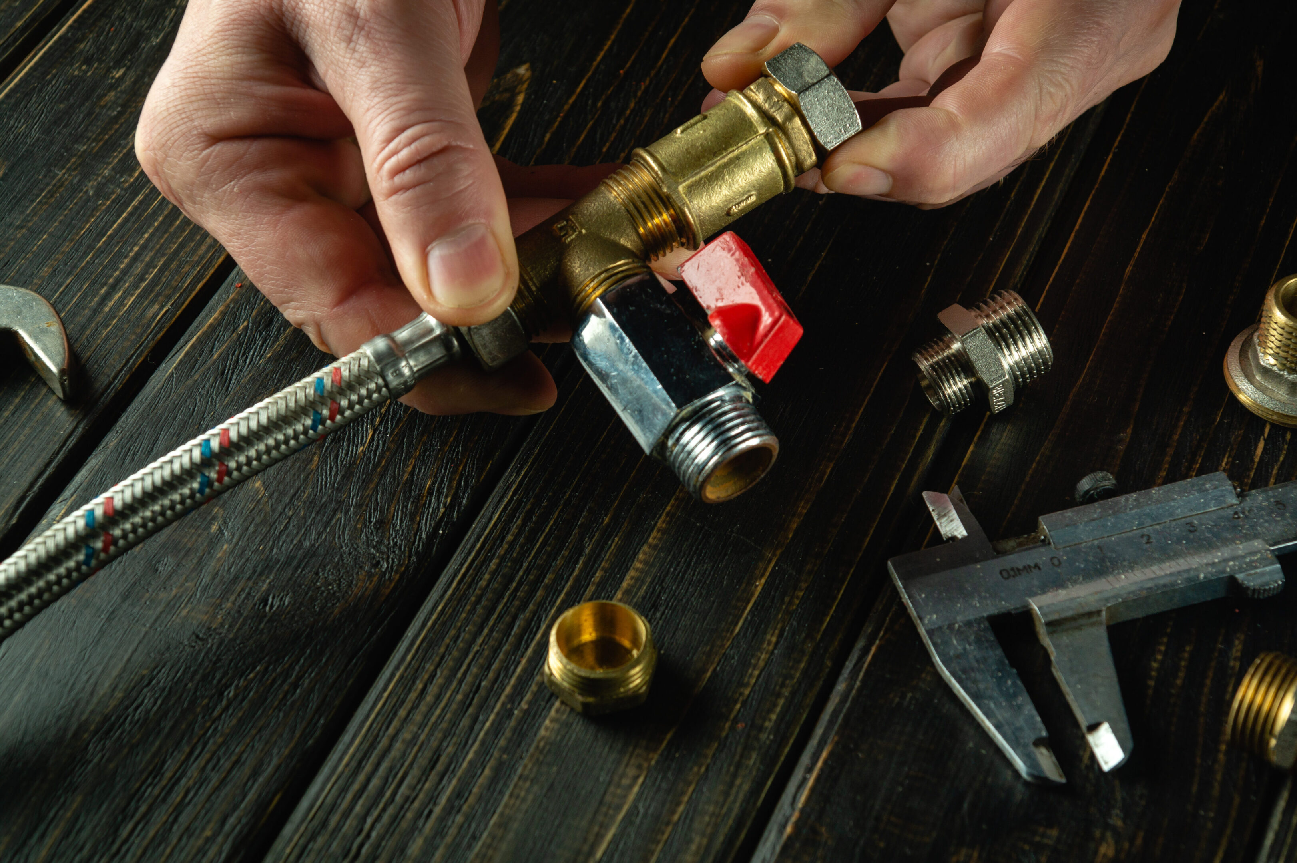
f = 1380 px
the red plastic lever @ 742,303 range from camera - 268mm
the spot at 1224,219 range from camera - 333mm
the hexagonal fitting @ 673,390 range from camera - 267mm
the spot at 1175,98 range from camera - 352mm
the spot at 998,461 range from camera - 304mm
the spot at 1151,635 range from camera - 283mm
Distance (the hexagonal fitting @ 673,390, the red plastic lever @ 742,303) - 22mm
